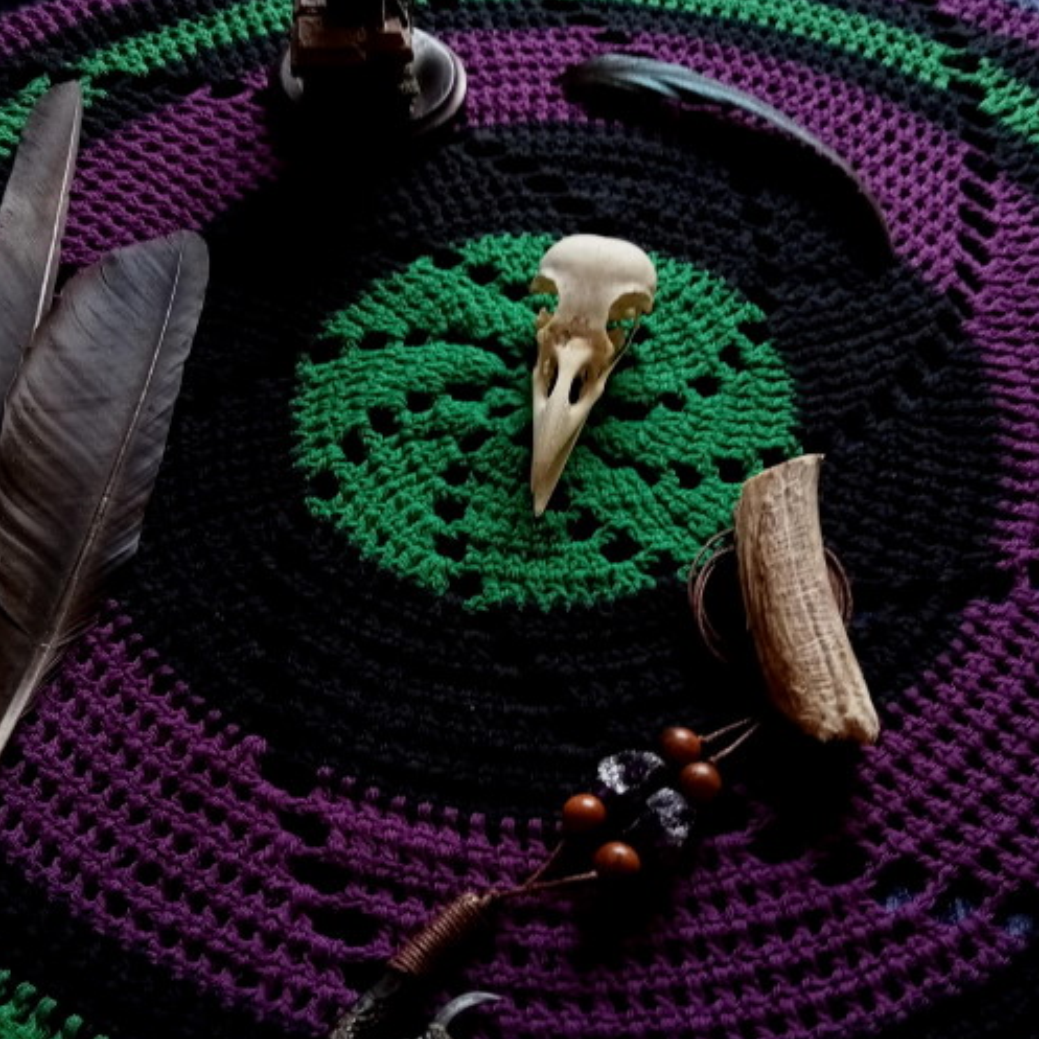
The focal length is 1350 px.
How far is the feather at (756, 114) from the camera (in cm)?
44.4
